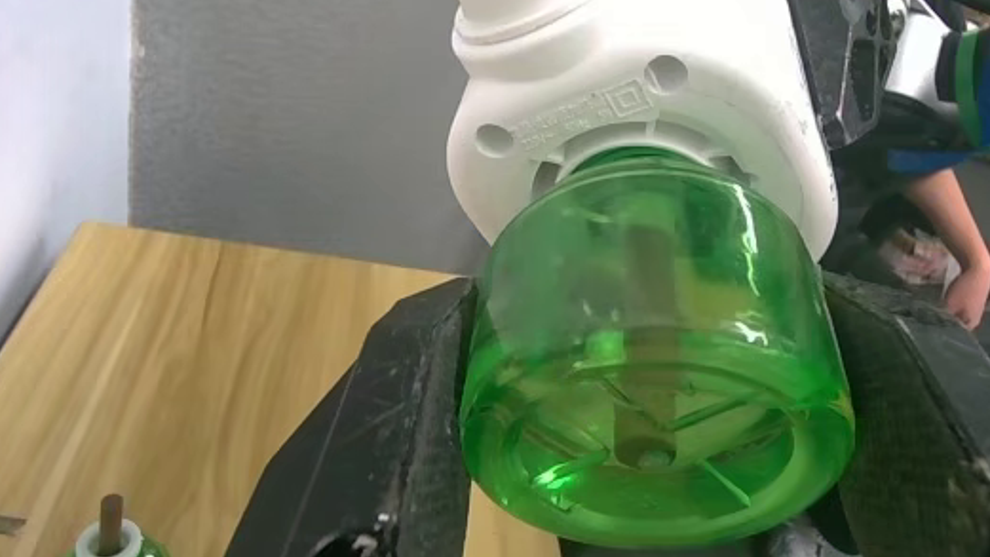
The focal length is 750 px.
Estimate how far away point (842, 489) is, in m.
0.09
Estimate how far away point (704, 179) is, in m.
0.09
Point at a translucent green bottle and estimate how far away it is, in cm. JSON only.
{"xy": [656, 400], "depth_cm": 7.7}
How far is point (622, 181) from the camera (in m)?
0.09
